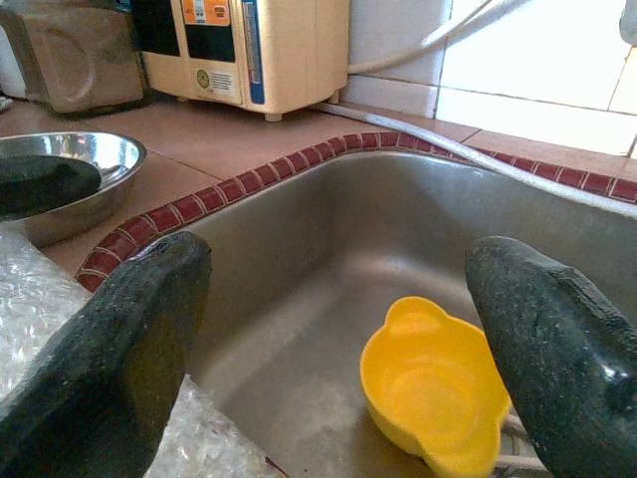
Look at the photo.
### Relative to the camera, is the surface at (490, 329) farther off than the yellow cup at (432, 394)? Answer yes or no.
No.

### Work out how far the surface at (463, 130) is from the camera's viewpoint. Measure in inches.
16.2 in from the camera.

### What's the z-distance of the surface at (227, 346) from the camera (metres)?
Roughly 0.336 m.

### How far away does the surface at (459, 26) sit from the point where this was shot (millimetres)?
Around 390 mm.

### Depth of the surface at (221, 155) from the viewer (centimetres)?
Around 35.4 cm.

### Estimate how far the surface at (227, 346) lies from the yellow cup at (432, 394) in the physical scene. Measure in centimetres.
I'd say 17.0 cm.

